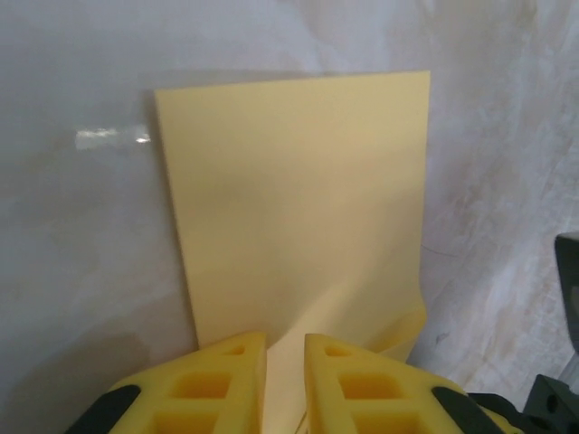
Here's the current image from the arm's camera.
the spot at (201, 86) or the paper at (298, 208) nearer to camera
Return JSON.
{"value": "spot at (201, 86)"}
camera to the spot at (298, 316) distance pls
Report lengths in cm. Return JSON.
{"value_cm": 10.4}
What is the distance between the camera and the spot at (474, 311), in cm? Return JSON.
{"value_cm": 19.5}
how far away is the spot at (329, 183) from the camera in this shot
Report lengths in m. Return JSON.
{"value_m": 0.100}
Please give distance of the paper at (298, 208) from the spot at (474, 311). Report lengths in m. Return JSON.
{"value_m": 0.152}
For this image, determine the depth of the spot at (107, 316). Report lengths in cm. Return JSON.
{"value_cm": 7.0}
